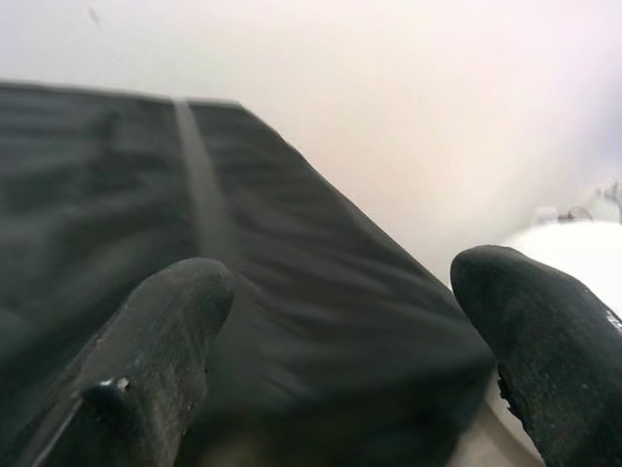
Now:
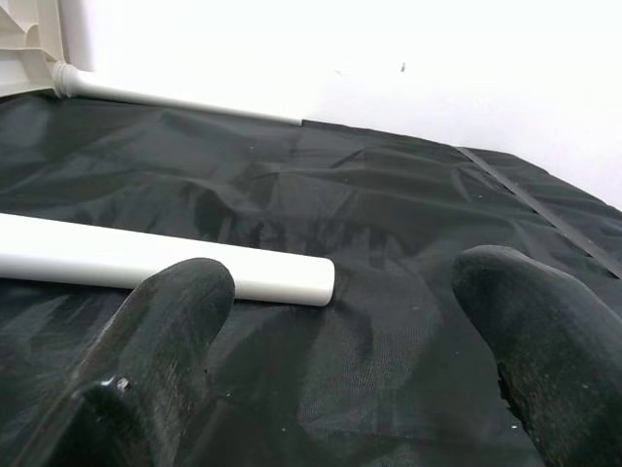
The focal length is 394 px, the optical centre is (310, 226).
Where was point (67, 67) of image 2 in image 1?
out of view
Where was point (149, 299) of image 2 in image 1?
on the gripper
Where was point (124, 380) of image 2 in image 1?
on the gripper
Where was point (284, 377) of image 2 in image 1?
out of view
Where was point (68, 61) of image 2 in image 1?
out of view
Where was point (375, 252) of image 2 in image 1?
out of view
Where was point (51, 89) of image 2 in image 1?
out of view
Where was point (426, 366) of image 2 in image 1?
out of view
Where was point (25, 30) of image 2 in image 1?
out of view
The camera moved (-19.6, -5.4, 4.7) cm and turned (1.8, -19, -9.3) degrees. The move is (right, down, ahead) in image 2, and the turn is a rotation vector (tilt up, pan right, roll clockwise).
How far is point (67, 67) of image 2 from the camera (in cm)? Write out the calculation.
In image 1: out of view, so can't triangulate
Estimated depth ≈ 63.1 cm
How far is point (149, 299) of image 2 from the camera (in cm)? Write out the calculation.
In image 1: it moves with the camera, so can't triangulate
Estimated depth ≈ 7.1 cm
